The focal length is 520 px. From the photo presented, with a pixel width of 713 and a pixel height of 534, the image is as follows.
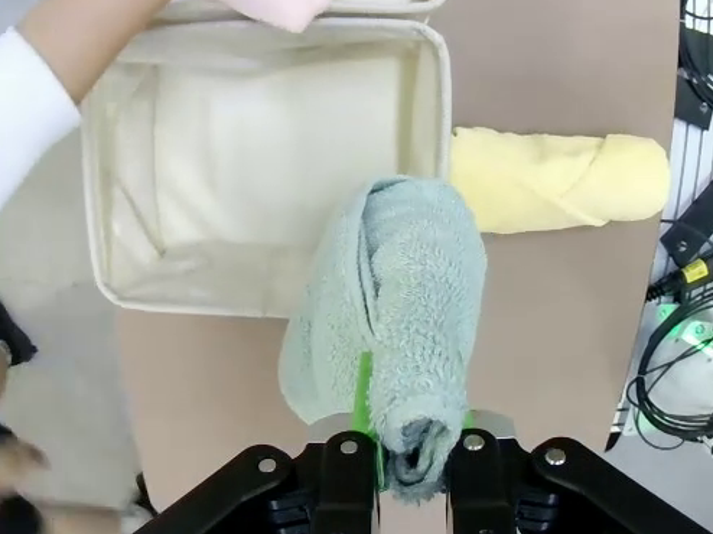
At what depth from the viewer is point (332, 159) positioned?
18.97 inches

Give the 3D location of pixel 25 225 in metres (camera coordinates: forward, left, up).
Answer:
(1.356, 1.003, 0.113)

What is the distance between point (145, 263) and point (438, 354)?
15.14 inches

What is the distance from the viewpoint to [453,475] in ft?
0.33

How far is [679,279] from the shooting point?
2.198 ft

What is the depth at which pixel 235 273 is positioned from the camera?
0.45 m

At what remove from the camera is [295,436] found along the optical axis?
581 millimetres

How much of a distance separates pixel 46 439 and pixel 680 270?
1919 millimetres

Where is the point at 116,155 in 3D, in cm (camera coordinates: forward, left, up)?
(43.6, 22.1, 9.9)

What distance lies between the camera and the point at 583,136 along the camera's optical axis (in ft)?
1.47

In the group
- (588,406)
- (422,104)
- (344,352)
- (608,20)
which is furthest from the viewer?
(588,406)

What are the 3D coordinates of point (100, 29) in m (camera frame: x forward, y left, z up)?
(0.231, 0.136, 0.121)

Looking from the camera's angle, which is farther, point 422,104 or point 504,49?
point 504,49

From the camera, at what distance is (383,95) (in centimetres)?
46.4

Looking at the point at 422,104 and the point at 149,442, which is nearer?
the point at 422,104

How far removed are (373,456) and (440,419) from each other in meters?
0.02

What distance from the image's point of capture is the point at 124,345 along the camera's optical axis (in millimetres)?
543

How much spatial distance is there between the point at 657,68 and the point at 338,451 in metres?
0.54

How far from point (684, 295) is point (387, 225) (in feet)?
2.24

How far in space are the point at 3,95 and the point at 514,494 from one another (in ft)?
0.91

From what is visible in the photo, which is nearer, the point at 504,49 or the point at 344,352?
the point at 344,352

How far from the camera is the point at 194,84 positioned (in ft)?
1.50

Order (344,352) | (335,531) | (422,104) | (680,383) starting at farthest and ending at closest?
(680,383) → (422,104) → (344,352) → (335,531)
